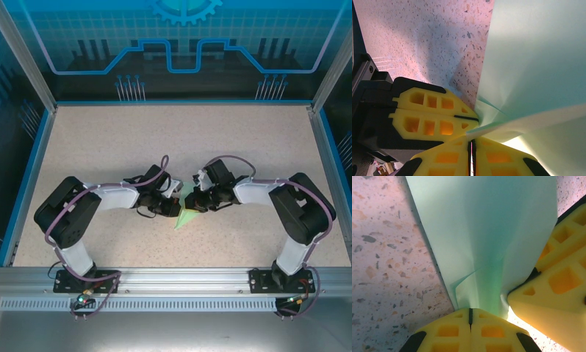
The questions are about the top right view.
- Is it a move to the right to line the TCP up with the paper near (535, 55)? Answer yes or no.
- yes
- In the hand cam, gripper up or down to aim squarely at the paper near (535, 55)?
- Up in the wrist-cam view.
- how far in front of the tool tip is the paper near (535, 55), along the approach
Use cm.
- 0.6 centimeters forward.
